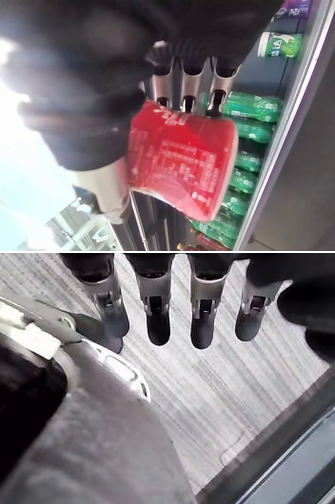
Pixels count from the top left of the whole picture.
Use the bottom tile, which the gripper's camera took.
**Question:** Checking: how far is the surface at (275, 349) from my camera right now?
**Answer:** about 26.3 in

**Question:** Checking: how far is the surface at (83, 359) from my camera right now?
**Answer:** about 6.4 in

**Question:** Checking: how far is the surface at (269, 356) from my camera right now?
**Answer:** about 26.3 in

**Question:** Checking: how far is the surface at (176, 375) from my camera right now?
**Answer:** about 24.9 in

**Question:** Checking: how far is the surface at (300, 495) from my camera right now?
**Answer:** about 24.3 in

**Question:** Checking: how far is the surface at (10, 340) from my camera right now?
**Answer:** about 6.7 in

